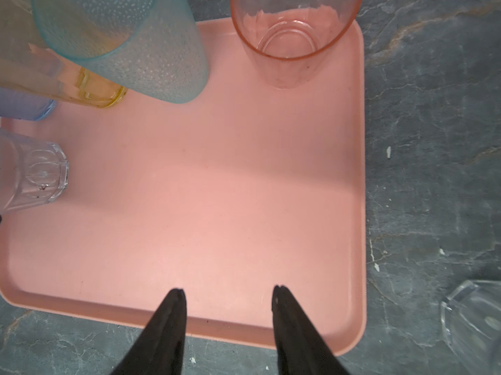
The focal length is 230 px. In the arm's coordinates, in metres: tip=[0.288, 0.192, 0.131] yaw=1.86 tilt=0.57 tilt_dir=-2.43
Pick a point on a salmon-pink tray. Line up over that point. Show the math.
Salmon-pink tray: pixel (213, 197)
Going straight down, the gripper lands at: (258, 232)
Gap right in the image: about -0.043 m
Gap up in the image: about 0.028 m
Image right, in the arm's axes = (cos(yaw), sin(yaw)) = (cos(1.86), sin(1.86)) = (-0.285, 0.958)
Image up, in the arm's axes = (-sin(yaw), cos(yaw)) = (-0.958, -0.285)
Move = gap right * image right + gap up * image up = -0.043 * (-0.285, 0.958) + 0.028 * (-0.958, -0.285) = (-0.015, -0.049) m
Goal = tip + move = (0.288, 0.192) + (-0.015, -0.049) = (0.273, 0.143) m
Length of the move = sqrt((-0.015)^2 + (-0.049)^2) = 0.051 m
Lined up before the move (within 0.02 m)? 0.051 >= 0.02, so no
